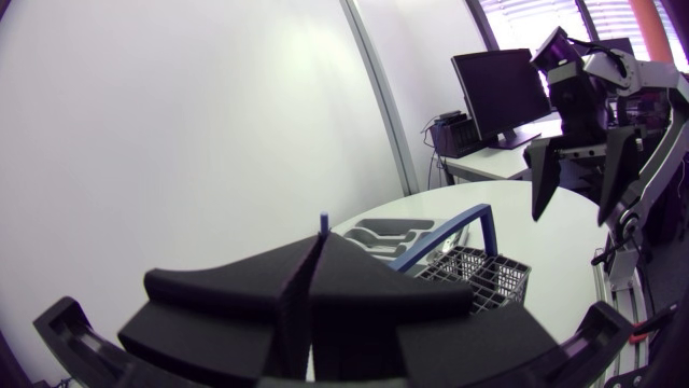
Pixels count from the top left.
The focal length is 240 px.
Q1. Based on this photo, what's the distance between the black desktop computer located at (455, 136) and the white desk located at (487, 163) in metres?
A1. 0.278

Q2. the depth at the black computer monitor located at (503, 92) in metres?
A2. 1.056

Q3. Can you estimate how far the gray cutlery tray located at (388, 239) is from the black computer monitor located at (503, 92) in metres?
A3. 1.084

